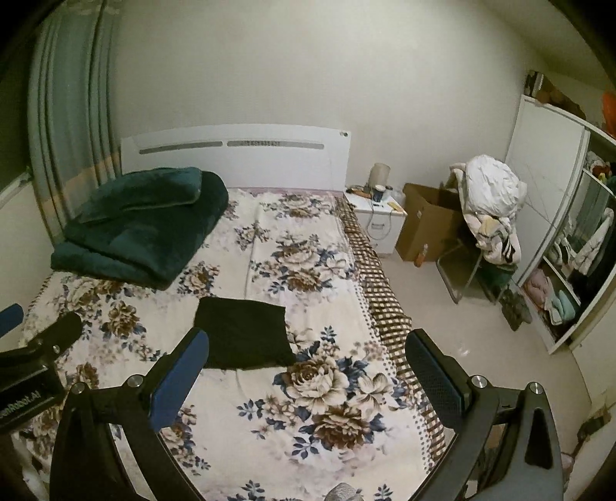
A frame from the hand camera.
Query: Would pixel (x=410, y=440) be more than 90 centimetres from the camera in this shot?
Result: no
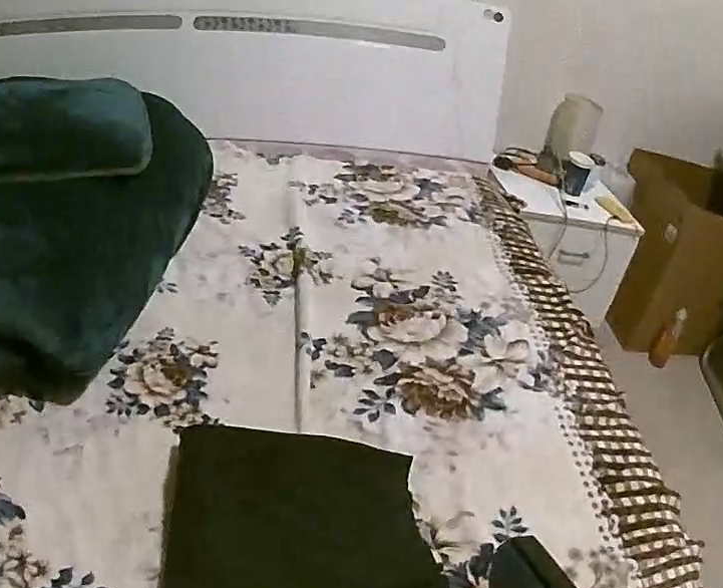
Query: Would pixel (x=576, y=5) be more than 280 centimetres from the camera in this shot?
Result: no
